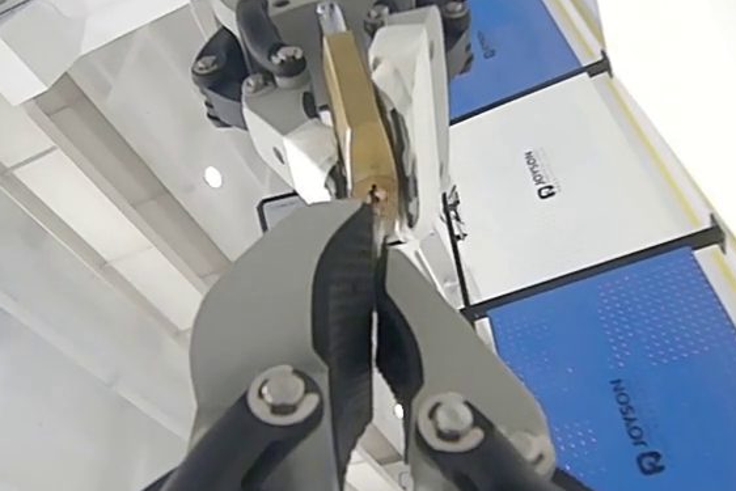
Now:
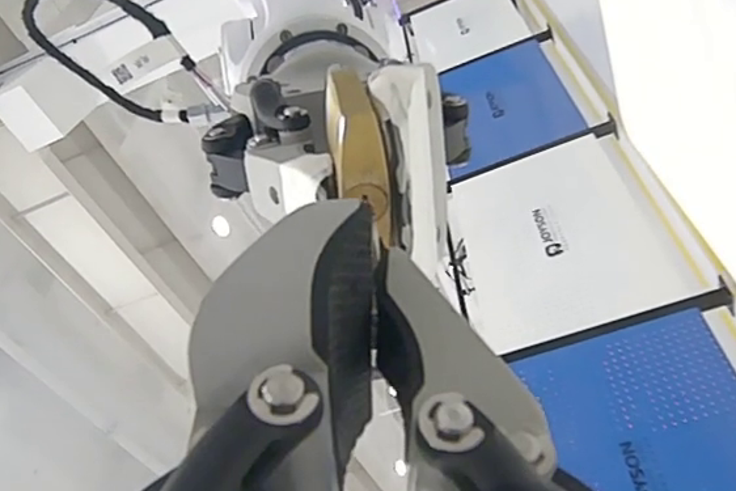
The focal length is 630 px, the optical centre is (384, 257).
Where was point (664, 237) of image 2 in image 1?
[656, 177]
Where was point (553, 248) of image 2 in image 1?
[545, 190]
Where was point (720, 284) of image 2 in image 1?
[712, 223]
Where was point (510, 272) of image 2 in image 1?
[502, 216]
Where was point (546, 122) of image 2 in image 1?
[539, 62]
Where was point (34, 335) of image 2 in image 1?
[30, 291]
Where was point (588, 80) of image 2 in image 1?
[581, 17]
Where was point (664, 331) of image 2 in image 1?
[656, 271]
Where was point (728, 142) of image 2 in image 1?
[711, 66]
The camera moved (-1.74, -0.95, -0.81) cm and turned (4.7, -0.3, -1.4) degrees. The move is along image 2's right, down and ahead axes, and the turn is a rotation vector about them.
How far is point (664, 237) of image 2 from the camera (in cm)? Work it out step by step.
Match in image 1: (656, 177)
Lens distortion: small
Corrected for the turn = (656, 177) rotated by (-4.7, 0.3, 1.4) degrees = (659, 236)
Disparity in x = 659 - 664 = -5 px, too small to triangulate
Depth by eye ≈ 300.7 cm
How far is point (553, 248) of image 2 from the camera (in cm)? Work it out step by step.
Match in image 1: (545, 190)
Lens distortion: small
Corrected for the turn = (545, 190) rotated by (-4.7, 0.3, 1.4) degrees = (549, 246)
Disparity in x = 549 - 553 = -4 px, too small to triangulate
Depth by eye ≈ 319.4 cm
